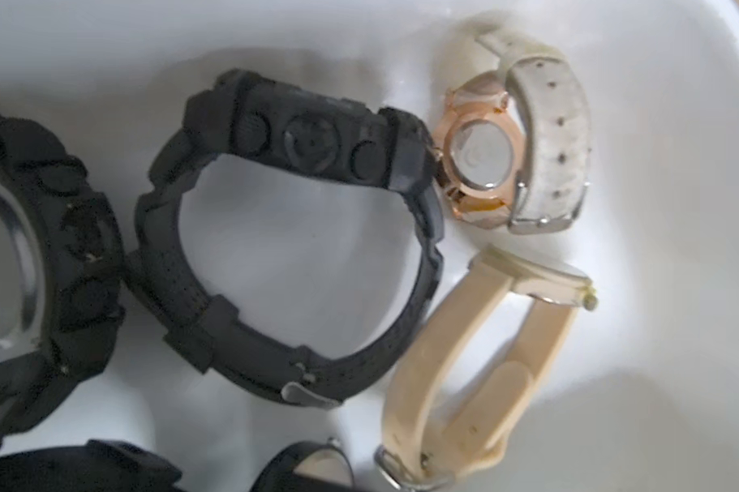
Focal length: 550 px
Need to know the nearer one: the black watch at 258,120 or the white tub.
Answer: The black watch
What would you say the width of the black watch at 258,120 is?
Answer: 2.9 in
